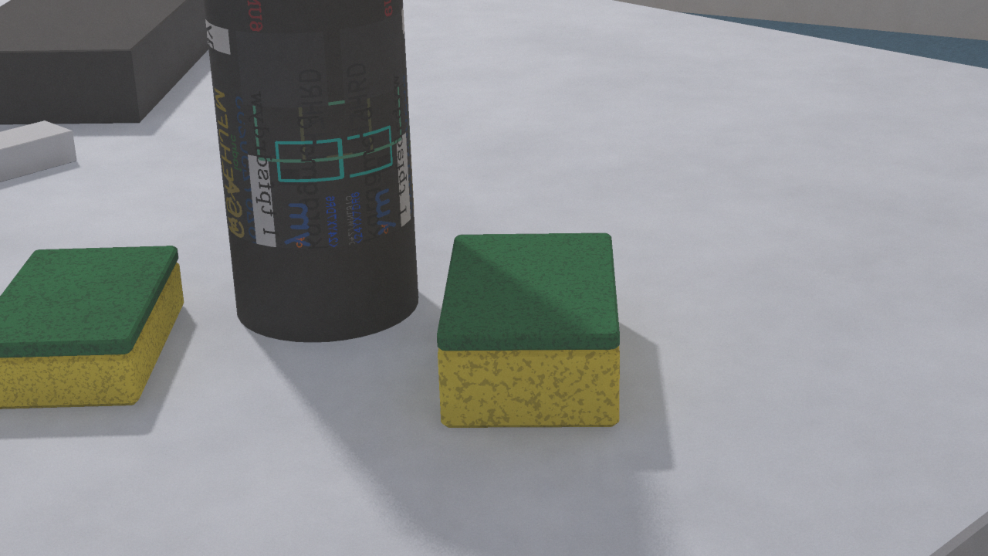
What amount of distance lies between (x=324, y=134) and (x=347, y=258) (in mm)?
51

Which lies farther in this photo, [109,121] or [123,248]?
[109,121]

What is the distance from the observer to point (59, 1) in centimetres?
98.1

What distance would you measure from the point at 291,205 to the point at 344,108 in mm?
43

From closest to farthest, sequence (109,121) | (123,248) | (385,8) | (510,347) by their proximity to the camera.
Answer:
1. (510,347)
2. (385,8)
3. (123,248)
4. (109,121)

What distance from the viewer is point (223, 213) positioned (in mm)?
724

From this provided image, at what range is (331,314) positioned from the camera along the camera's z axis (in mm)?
581

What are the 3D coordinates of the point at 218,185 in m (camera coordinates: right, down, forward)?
(-0.142, -0.048, 0.763)

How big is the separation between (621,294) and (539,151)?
197mm

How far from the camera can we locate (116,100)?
0.865 metres

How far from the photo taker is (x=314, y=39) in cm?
53.8

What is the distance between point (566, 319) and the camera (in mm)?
511

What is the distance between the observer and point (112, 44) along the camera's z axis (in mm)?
866

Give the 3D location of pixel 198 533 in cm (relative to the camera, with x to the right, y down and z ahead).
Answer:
(-9.2, 7.9, 45.9)

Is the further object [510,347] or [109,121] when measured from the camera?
[109,121]

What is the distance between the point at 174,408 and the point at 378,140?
0.413 ft

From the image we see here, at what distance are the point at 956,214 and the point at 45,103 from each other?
51.7 centimetres

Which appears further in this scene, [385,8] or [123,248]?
[123,248]

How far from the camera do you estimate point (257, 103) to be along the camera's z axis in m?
0.550

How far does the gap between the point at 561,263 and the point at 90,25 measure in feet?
1.557

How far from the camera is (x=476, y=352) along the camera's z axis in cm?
50.4

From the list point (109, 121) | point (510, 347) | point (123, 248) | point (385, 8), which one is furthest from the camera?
point (109, 121)

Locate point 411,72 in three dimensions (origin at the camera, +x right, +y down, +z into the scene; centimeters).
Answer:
(-5.3, -13.3, 95.7)
